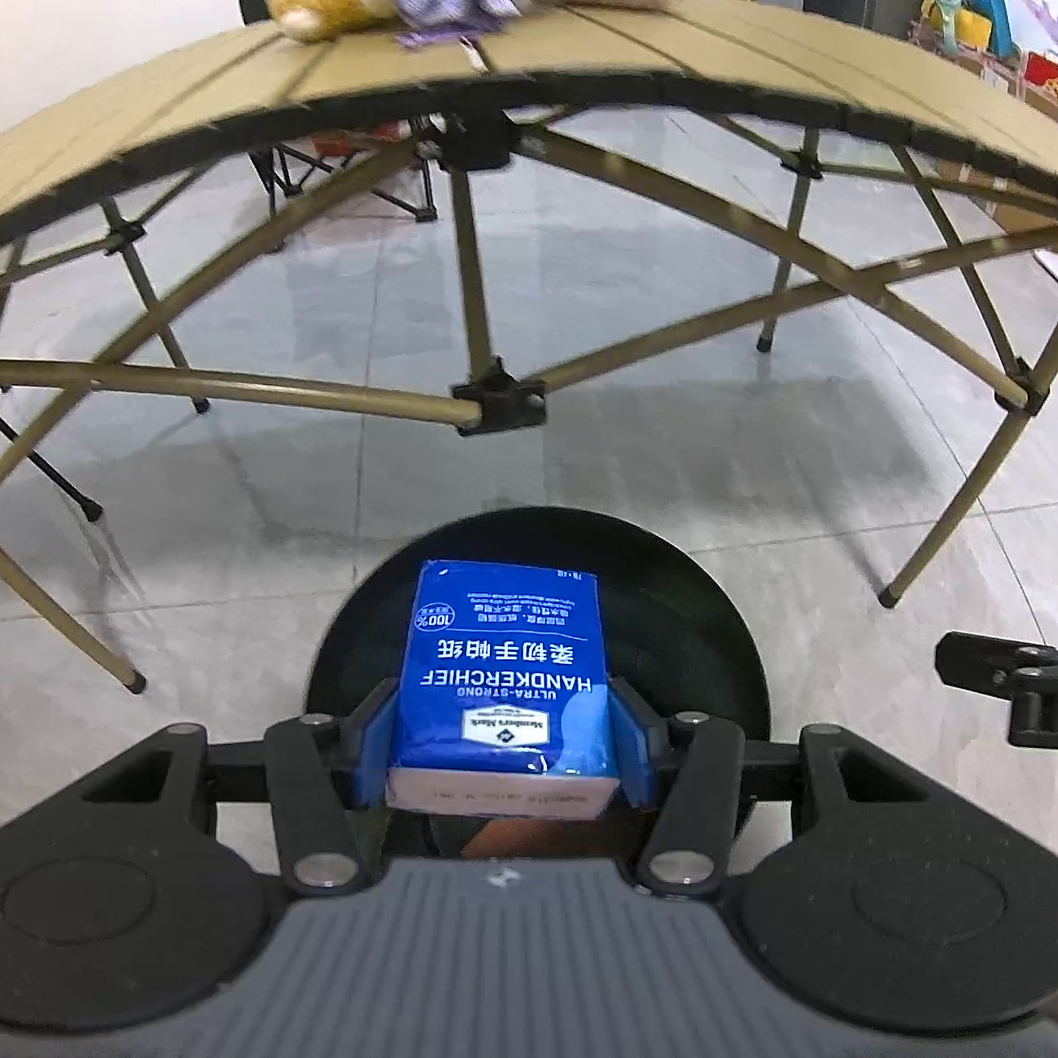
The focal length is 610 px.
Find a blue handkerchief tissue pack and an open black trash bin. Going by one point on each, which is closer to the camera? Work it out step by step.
Blue handkerchief tissue pack: pixel (504, 675), depth ~ 14.0 cm
Open black trash bin: pixel (697, 618), depth ~ 30.2 cm
Compare the depths: 14.0 < 30.2
Answer: blue handkerchief tissue pack
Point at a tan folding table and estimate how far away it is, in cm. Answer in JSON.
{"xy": [427, 64], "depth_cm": 14.0}
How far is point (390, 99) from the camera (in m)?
0.128
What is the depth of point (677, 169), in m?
1.193
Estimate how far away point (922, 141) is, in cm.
13.3
